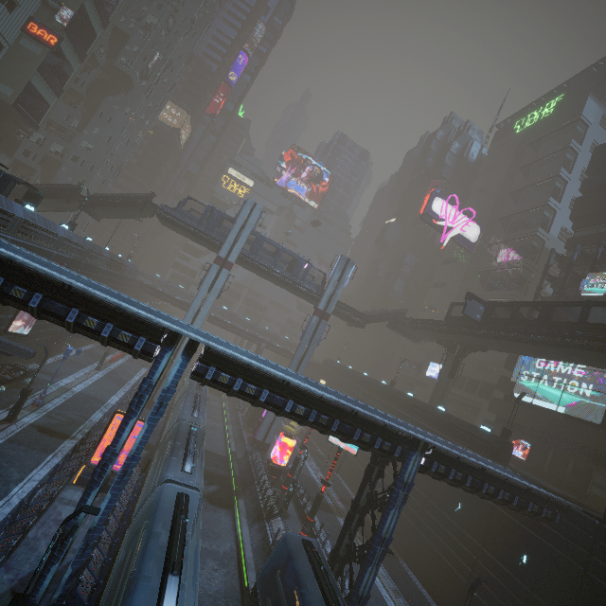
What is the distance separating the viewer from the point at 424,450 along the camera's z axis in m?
16.8

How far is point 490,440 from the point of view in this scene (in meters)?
27.0

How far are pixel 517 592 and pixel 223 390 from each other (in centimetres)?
2427

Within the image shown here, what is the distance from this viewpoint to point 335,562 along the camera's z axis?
57.9ft

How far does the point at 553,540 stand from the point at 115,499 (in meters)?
26.2

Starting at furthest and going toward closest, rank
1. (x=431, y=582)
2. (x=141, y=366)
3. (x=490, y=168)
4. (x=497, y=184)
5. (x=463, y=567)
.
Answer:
(x=490, y=168)
(x=497, y=184)
(x=141, y=366)
(x=431, y=582)
(x=463, y=567)

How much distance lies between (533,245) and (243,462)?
56.1 meters

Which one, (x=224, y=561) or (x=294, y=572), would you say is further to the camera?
(x=224, y=561)

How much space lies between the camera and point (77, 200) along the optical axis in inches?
1346

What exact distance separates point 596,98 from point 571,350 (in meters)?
59.3

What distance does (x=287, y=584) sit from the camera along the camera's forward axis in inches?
553

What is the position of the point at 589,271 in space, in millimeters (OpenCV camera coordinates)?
(32643, -3615, 34531)

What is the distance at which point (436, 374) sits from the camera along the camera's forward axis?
55250mm

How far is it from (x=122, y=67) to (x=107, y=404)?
54.5 meters

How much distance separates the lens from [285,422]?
2191 inches

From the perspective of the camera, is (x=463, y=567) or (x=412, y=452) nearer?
(x=412, y=452)

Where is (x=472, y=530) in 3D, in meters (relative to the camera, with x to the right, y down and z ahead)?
(13.69, 18.34, 24.41)

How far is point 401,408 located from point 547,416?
49.6 feet

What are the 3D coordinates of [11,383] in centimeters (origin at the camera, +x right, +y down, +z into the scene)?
(-2338, 650, 2433)

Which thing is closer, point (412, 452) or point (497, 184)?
point (412, 452)

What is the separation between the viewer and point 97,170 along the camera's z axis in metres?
52.5

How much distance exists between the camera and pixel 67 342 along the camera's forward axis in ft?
126

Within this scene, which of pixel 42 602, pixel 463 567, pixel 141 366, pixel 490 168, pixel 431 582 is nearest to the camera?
pixel 42 602
